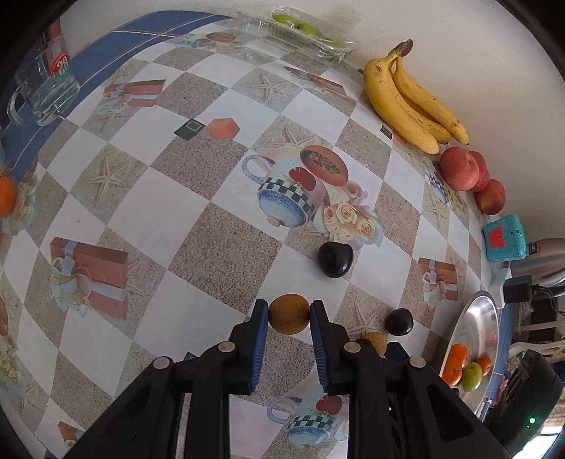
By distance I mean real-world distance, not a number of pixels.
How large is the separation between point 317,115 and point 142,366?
291 mm

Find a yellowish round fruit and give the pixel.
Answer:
(376, 341)

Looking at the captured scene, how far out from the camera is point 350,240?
0.189m

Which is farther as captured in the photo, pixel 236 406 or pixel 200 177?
pixel 200 177

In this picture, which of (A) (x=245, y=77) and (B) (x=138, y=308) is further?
(A) (x=245, y=77)

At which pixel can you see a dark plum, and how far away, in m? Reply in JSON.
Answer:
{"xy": [334, 260], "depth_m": 0.159}

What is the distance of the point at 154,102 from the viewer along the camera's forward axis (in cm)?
15.8

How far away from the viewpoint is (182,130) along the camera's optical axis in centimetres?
16.2

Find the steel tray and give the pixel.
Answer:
[473,318]

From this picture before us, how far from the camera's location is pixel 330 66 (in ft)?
0.847

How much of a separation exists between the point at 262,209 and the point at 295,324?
0.304 feet

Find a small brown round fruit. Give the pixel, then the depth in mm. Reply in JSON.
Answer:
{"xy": [290, 314], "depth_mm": 123}

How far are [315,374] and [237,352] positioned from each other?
0.110 metres

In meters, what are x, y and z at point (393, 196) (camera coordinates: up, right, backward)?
(0.058, 0.120, -0.217)

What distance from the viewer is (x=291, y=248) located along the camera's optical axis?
17.1 cm

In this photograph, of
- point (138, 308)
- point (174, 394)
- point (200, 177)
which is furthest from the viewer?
point (200, 177)

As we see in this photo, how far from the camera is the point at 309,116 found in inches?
8.12

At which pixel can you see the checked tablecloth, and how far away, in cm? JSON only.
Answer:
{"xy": [219, 244], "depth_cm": 15.4}

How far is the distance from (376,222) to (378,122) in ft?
0.521

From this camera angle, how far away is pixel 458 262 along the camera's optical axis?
0.788 ft

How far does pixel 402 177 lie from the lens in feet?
0.754

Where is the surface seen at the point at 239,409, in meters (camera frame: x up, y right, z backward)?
(-0.122, -0.035, -0.129)
